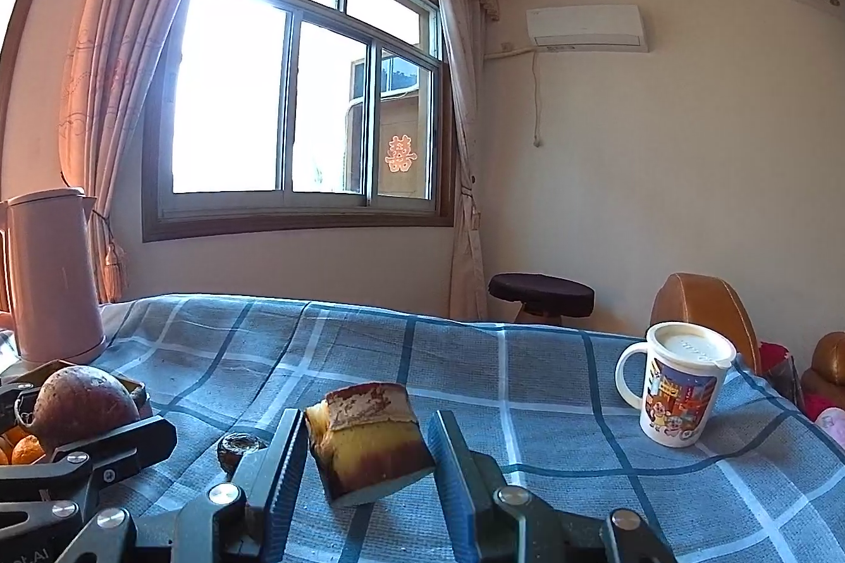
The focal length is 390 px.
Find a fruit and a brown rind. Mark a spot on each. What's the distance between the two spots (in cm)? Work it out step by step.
Fruit: at (83, 406), depth ≈ 11.4 cm
Brown rind: at (370, 444), depth ≈ 9.7 cm
Offset in the image plane ≈ 10.6 cm
Depth offset = 11.4 − 9.7 = 1.7 cm
Total distance = √(offset in the image plane² + depth offset²) = √(10.6² + 1.7²) = 10.7 cm
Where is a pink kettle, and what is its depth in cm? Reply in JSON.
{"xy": [45, 283], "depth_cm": 36.0}
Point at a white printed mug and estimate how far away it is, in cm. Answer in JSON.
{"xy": [680, 384], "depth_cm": 24.7}
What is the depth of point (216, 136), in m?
1.266
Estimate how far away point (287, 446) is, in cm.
9.8
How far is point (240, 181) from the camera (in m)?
1.399
